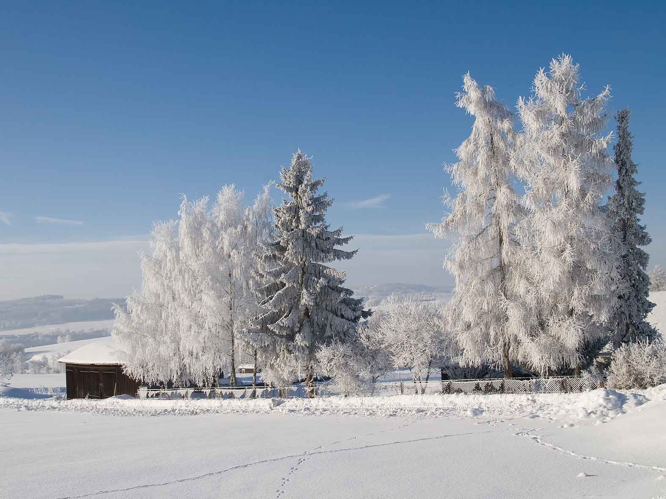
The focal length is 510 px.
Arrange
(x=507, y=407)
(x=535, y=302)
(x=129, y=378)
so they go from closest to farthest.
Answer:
1. (x=507, y=407)
2. (x=535, y=302)
3. (x=129, y=378)

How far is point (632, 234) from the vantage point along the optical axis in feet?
77.1

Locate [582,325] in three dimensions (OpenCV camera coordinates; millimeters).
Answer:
(8924, 2718, 18742)

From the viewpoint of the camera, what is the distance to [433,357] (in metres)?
25.5

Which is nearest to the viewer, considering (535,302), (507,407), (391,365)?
(507,407)

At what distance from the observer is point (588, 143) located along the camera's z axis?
19432mm

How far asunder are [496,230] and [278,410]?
1129cm

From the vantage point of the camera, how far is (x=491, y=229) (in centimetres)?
2109

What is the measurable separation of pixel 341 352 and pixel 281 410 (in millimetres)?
3966

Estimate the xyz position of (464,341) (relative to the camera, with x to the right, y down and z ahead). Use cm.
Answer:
(532, 373, 2096)

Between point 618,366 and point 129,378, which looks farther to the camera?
point 129,378

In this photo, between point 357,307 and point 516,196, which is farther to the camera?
point 357,307

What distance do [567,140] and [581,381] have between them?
879 centimetres

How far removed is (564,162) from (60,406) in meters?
27.3

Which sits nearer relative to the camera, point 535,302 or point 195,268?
point 535,302

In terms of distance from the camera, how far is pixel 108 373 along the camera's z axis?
33.0 metres

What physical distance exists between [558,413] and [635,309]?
1131 centimetres

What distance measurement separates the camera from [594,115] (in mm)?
19455

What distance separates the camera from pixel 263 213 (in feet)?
97.4

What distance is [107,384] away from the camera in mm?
33024

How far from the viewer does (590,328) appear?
19.1 meters

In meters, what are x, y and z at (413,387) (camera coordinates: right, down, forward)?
(3.93, 6.80, 25.42)

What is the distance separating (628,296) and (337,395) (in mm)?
13553
